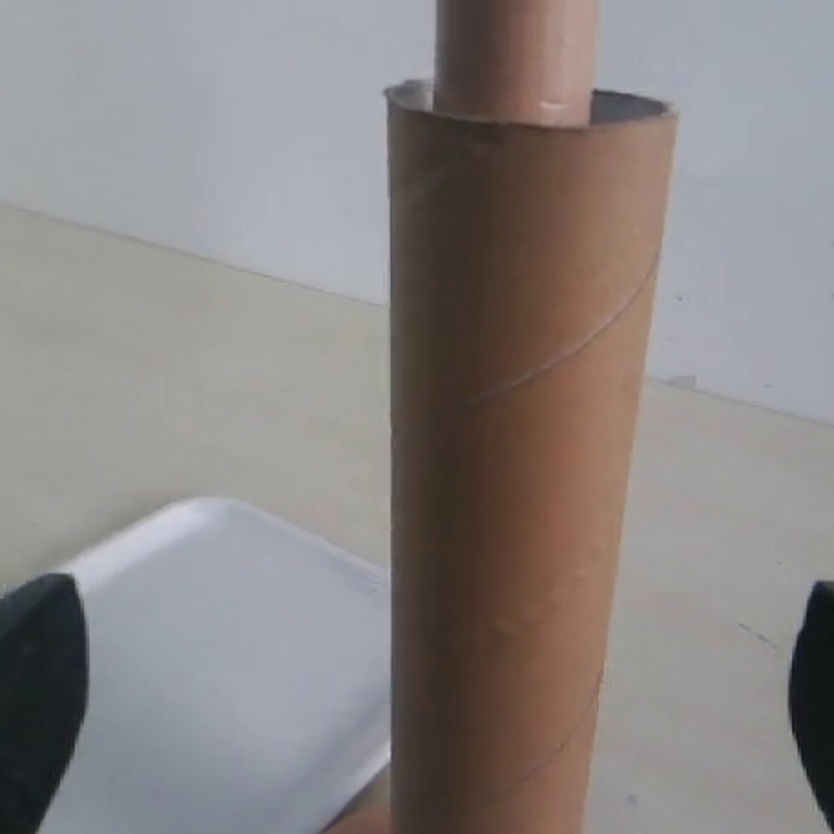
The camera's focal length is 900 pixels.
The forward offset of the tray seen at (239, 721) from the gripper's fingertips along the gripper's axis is 20 cm.
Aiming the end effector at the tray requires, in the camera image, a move down.
